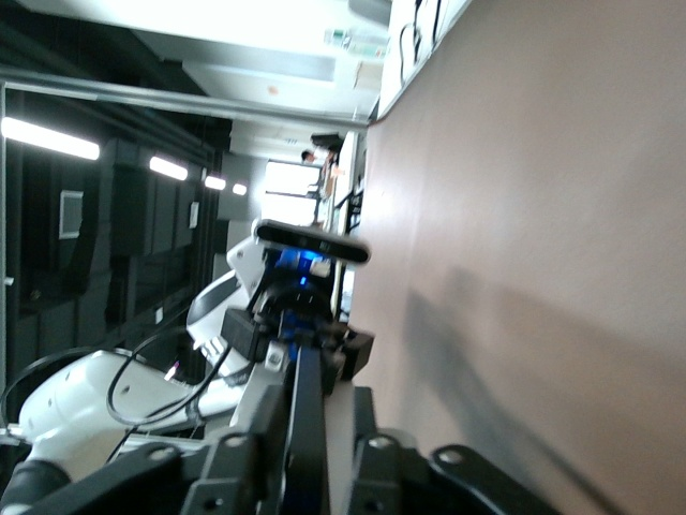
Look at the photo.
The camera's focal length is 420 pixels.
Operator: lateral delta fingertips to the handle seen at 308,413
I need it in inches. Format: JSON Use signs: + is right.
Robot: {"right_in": -0.1}
